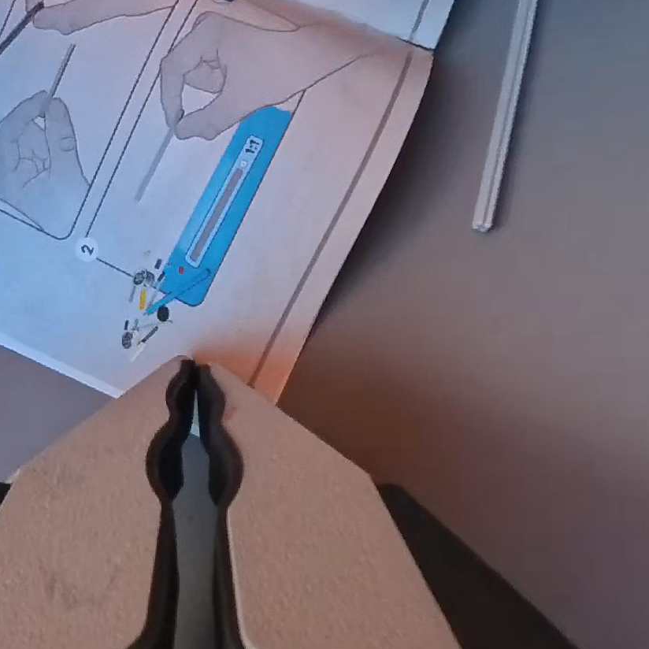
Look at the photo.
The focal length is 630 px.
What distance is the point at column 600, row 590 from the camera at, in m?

0.157

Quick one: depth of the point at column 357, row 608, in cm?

7.4

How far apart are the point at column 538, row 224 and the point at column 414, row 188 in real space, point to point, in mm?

33

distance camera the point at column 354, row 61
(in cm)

17.0

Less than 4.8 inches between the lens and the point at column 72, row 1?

No.

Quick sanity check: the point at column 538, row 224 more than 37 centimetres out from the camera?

No.

